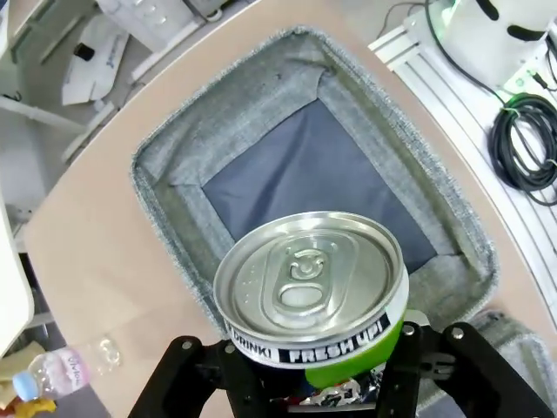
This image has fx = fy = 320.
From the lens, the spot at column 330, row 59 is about 28.4 cm away.
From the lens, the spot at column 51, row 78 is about 175.1 cm away.
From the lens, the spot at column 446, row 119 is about 43.3 cm away.
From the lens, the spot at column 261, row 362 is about 9.0 cm away.
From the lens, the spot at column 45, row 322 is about 130.2 cm away.
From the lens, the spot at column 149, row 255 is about 36.7 cm away.
